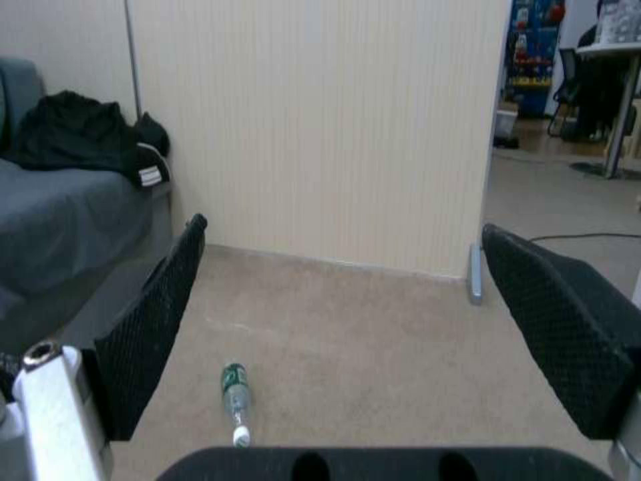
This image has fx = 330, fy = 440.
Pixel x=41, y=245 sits 32.5 inches from the camera.
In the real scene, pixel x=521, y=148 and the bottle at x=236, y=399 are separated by 149.4 inches, point to point.
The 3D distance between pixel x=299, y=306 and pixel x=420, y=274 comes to 18.8 inches.
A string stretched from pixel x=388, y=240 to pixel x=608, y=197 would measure 72.0 inches.
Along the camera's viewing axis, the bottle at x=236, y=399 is 26.7 inches out.
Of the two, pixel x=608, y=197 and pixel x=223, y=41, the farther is pixel x=608, y=197.
